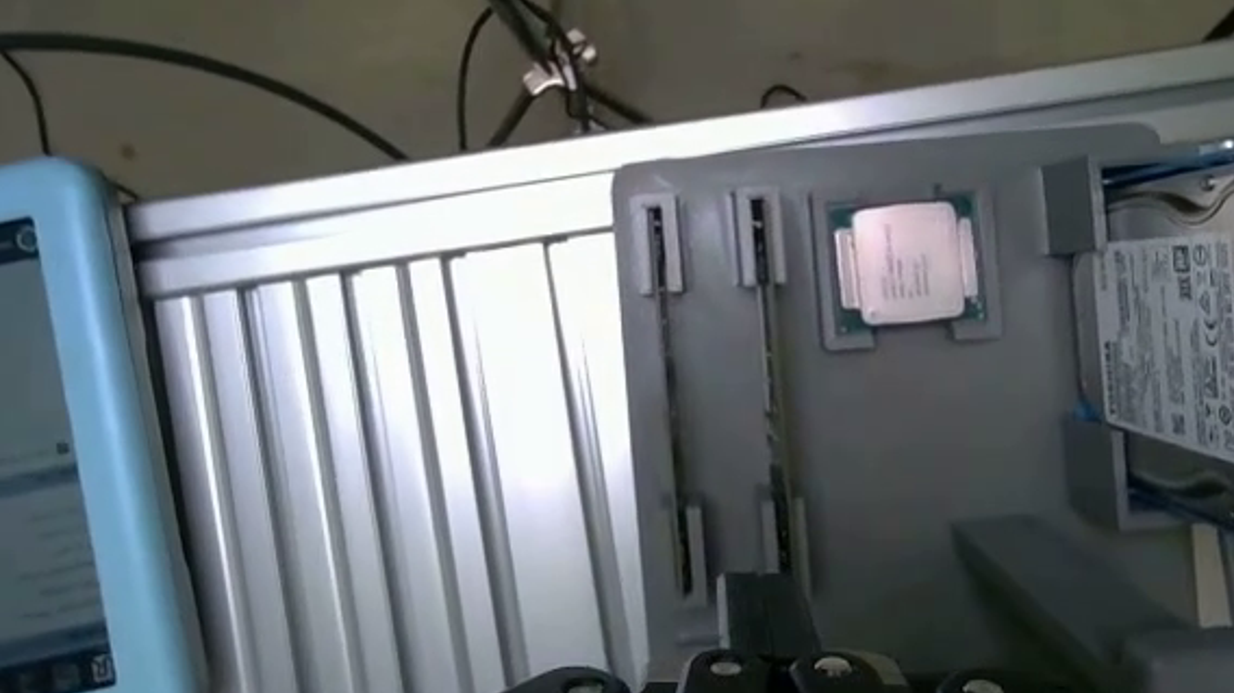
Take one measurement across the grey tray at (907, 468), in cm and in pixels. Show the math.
Real span: about 19.4 cm
Edge pixels: (882, 147), (924, 667)
Span in pixels = sqrt((924 - 882)^2 + (667 - 147)^2) = 522 px
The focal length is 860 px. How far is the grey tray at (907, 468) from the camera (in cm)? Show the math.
Depth = focal length * real span / span in pixels = 860 * 19.4 / 522 = 32.0 cm
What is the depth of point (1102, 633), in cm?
20.6
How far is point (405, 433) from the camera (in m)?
0.325
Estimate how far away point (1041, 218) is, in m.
0.319
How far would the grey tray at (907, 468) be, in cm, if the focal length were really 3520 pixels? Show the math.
Depth = focal length * real span / span in pixels = 3520 * 19.4 / 522 = 130.8 cm
